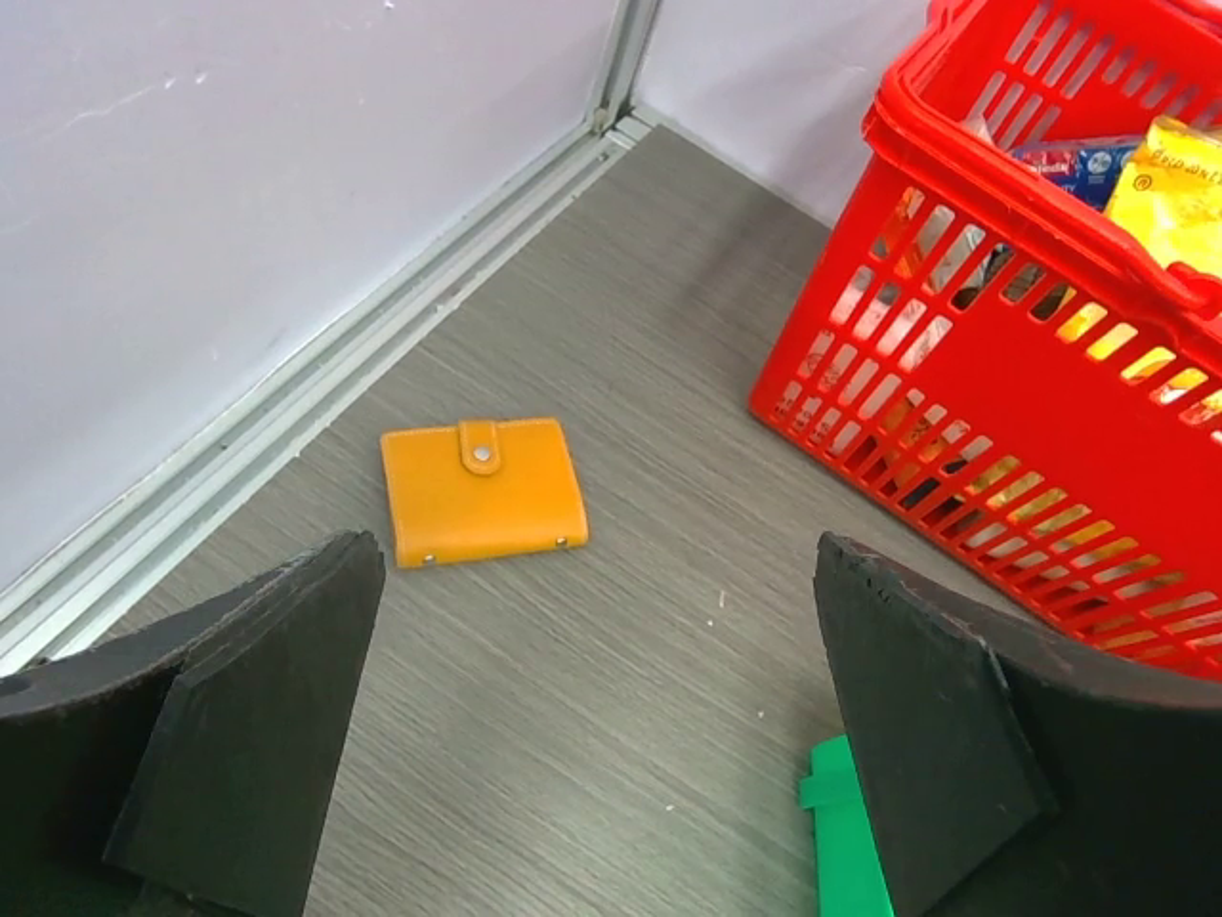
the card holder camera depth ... 0.400 metres
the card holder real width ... 0.101 metres
